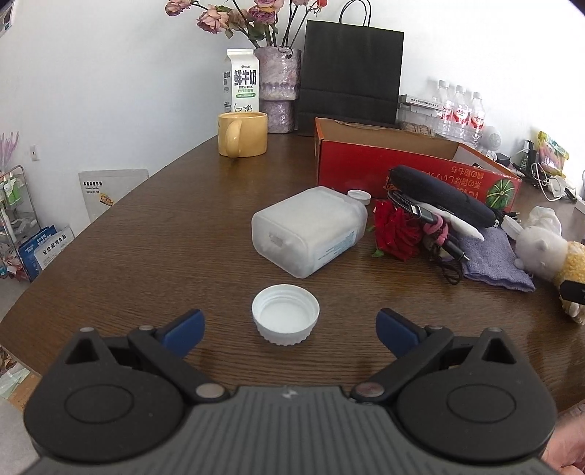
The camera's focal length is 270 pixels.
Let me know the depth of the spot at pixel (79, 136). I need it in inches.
About 32.2 inches
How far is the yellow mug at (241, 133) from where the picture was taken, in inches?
About 17.6 inches
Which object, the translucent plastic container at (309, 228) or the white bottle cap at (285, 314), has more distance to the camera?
The translucent plastic container
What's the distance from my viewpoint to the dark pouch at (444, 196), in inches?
About 8.9 inches
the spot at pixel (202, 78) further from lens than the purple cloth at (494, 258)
Yes
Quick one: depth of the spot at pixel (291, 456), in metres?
About 0.039 metres
